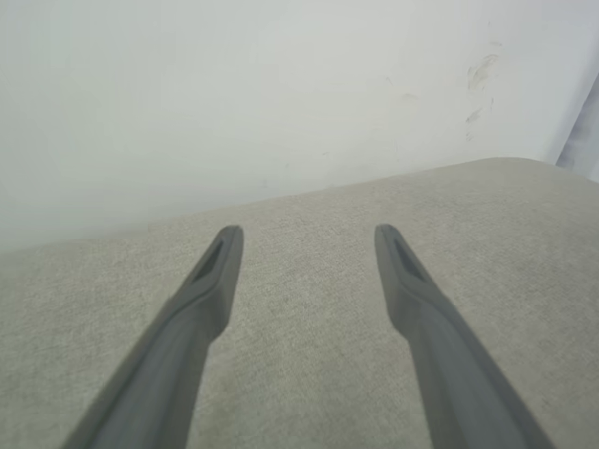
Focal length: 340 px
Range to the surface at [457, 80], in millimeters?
~612 mm
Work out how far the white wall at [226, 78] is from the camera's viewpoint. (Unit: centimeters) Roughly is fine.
~43 cm
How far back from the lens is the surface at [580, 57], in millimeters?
~744 mm
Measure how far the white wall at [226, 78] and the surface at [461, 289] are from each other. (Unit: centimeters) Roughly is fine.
~37 cm
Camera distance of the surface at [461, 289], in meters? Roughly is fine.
~0.24 m
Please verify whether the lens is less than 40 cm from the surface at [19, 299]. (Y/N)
Y
